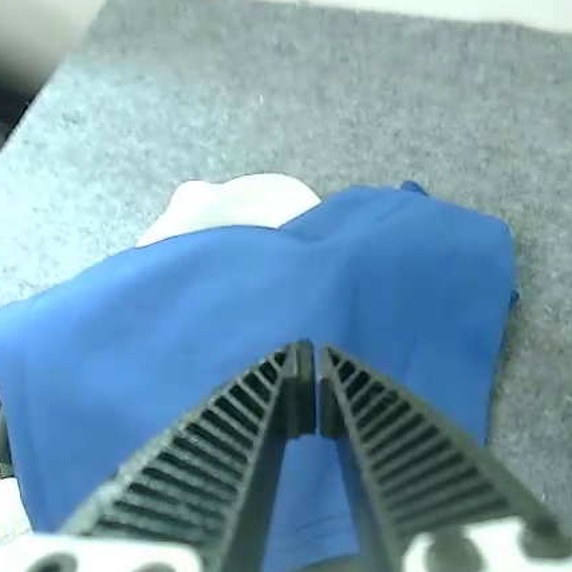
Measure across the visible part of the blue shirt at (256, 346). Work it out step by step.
True size: about 25.2 cm
Edge pixels: (1, 400), (515, 293)
Size in the image = sqrt((515 - 1)^2 + (400 - 293)^2) = 525 px
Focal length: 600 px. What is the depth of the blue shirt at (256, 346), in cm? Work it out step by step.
Depth = focal length * true size / size in the image = 600 * 25.2 / 525 = 28.8 cm
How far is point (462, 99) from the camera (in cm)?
46.6
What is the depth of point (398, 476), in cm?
9.1
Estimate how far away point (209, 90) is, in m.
0.507
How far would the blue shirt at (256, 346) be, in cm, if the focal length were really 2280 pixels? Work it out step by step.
Depth = focal length * true size / size in the image = 2280 * 25.2 / 525 = 109.4 cm
